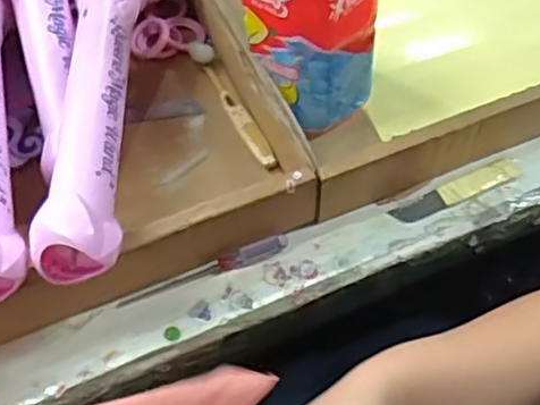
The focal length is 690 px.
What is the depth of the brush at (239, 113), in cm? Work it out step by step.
Edge pixels: (195, 42), (273, 169)
True size across the view ~ 11.8 cm
Apparent size = sqrt((273 - 195)**2 + (169 - 42)**2) = 149 px
Distance = focal length * true size / apparent size = 690 * 11.8 / 149 = 54.6 cm
